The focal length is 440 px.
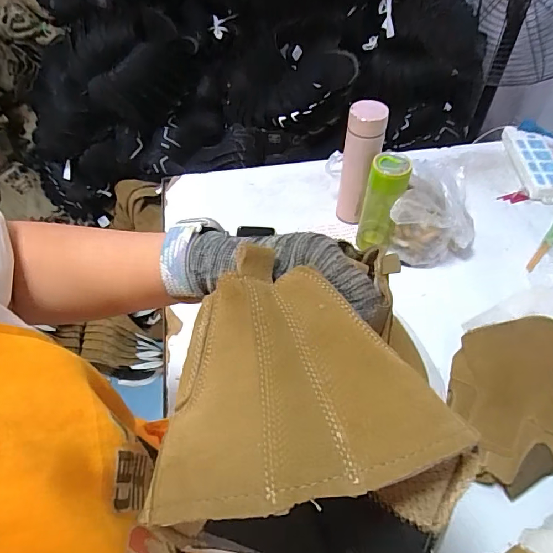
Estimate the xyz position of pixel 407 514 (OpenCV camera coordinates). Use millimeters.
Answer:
(74, 134, 246)

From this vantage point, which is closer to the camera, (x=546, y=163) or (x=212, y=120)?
(x=546, y=163)

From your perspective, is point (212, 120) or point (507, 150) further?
point (212, 120)

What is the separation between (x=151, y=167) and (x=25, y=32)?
82.4cm

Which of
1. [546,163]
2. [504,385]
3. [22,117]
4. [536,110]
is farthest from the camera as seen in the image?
[22,117]

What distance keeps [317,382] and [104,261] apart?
0.696 ft

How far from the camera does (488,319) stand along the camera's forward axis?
58.4cm

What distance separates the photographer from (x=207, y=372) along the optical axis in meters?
0.243

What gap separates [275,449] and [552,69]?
1.469 meters

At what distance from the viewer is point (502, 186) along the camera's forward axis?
98.0cm

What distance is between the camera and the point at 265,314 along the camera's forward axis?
0.244 m

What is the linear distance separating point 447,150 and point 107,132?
1.264m

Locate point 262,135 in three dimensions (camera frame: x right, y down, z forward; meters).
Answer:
(-0.051, -0.526, 1.634)

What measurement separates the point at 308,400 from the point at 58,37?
217.0 cm

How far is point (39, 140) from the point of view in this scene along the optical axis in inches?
70.56

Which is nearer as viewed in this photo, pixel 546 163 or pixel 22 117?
pixel 546 163

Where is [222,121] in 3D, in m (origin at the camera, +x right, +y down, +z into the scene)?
(-0.219, -0.627, 1.765)

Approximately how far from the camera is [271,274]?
267 mm

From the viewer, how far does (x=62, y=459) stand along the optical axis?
0.224 metres

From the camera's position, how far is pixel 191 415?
235 mm

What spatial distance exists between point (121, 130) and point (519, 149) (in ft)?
4.499

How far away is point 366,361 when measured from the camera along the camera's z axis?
0.741ft

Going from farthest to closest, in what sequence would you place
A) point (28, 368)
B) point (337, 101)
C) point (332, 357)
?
1. point (337, 101)
2. point (28, 368)
3. point (332, 357)
